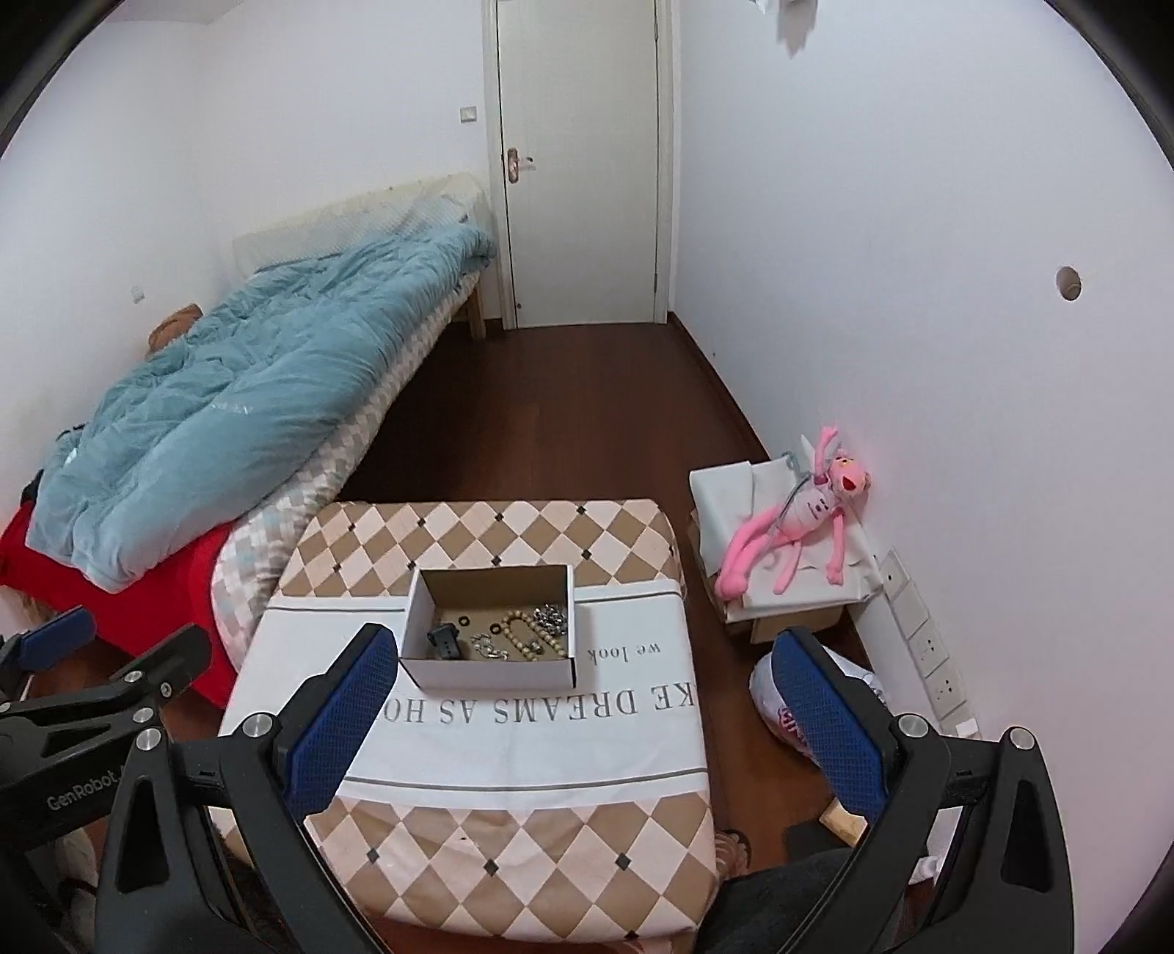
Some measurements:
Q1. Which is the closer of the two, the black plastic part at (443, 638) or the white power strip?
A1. the black plastic part

